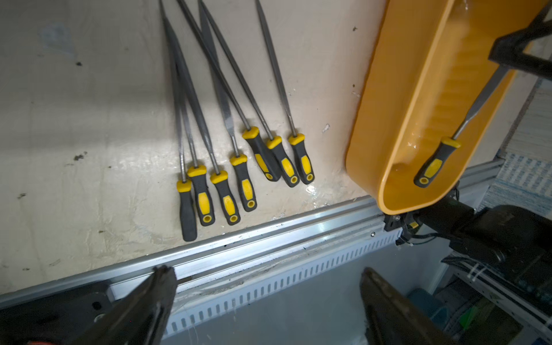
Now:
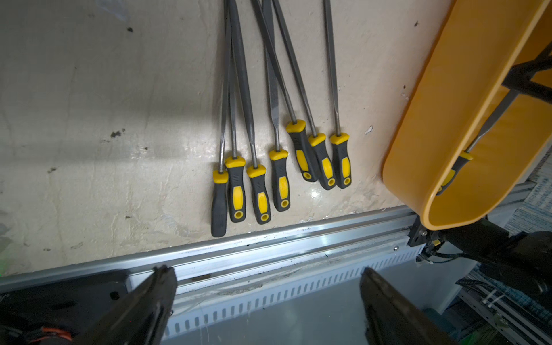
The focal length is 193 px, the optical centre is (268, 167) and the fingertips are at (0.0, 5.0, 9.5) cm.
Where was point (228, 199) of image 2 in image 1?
[196, 206]
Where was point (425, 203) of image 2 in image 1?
[378, 191]
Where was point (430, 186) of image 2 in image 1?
[380, 175]
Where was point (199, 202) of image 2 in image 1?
[169, 211]
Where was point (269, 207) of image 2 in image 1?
[237, 208]
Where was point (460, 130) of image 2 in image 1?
[398, 121]
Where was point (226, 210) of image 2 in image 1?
[195, 216]
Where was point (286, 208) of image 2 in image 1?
[253, 208]
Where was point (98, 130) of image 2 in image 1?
[61, 155]
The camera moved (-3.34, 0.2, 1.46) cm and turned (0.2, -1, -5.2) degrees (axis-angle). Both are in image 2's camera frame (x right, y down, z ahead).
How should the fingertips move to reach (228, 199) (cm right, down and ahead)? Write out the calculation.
Same point in image 1: (196, 206)
Lens distortion: small
Corrected for the turn = (196, 206) rotated by (-0.2, 1, 5.2) degrees = (197, 200)
Parallax in x = 197 - 228 = -31 px
Pixels from centre = 197 - 268 = -71 px
Depth = (focal length · move right - pixels from centre · move ahead) / parallax = (193 · (-3.34) - (-71) · 1.46) / (-31) = (-644.62 - (-103.66)) / (-31) = -540.96 / (-31) = 17.5 cm
Right of the camera ≈ -3.6 cm
Down from the camera ≈ 2.7 cm
From the fingertips = (right, down, depth) - fingertips = (-3.6, 2.7, 17.5) - (0.0, 5.0, 9.5) = (-3.6, -2.3, 8.0) cm
Would the fingertips close on that exact spot? no
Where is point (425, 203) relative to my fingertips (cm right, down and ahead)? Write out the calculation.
Same point in image 1: (378, 191)
Lens distortion: small
Corrected for the turn = (378, 191) rotated by (-0.2, 1, 5.2) degrees = (380, 202)
Parallax in x = 380 - 425 = -45 px
Pixels from centre = 380 - 268 = 112 px
Depth = (focal length · move right - pixels from centre · move ahead) / parallax = (193 · (-3.34) - 112 · 1.46) / (-45) = (-644.62 - 163.52) / (-45) = -808.14 / (-45) = 18.0 cm
Right of the camera ≈ 14.7 cm
Down from the camera ≈ 3.1 cm
From the fingertips = (right, down, depth) - fingertips = (14.7, 3.1, 18.0) - (0.0, 5.0, 9.5) = (14.7, -1.9, 8.5) cm
Would the fingertips close on that exact spot? no
